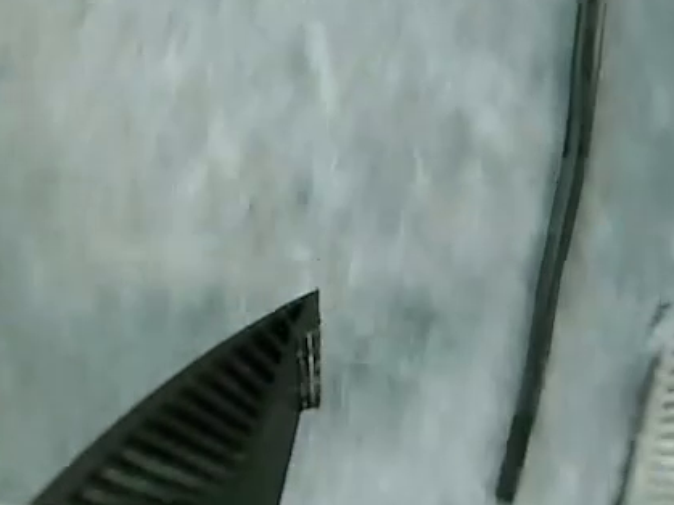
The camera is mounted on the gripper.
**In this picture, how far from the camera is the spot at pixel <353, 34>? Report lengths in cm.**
Around 15.6 cm.

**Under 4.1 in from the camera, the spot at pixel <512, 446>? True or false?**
False.

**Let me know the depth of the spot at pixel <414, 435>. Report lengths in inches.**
Around 7.2 in.

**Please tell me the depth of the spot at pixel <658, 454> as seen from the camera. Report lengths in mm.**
Around 88 mm.

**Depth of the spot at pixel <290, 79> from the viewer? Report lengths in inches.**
Around 6.4 in.

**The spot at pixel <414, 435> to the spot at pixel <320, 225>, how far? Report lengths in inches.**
Around 2.3 in.

